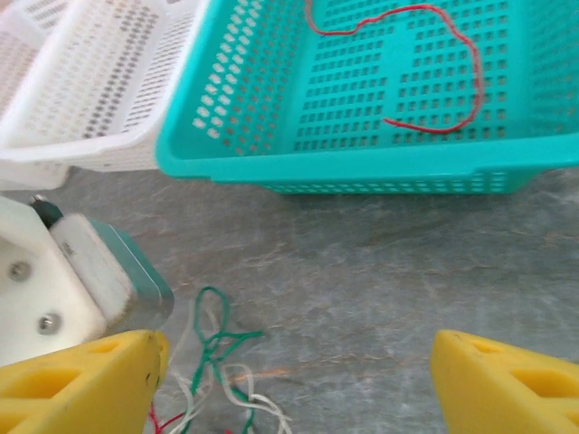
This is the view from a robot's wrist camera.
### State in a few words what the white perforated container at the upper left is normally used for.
Storing and organising small items

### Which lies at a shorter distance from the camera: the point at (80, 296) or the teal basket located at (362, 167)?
Depth-wise, of the point at (80, 296) and the teal basket located at (362, 167), the nearer is the point at (80, 296).

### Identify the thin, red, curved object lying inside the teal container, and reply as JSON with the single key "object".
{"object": "wire"}

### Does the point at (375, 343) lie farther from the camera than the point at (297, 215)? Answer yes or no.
No.

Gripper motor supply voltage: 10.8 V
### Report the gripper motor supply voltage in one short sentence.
The gripper motor supply voltage is 10.8 V.

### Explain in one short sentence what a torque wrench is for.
A torque wrench tightens a bolt or nut to a set torque.

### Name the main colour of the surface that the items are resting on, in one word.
Grey

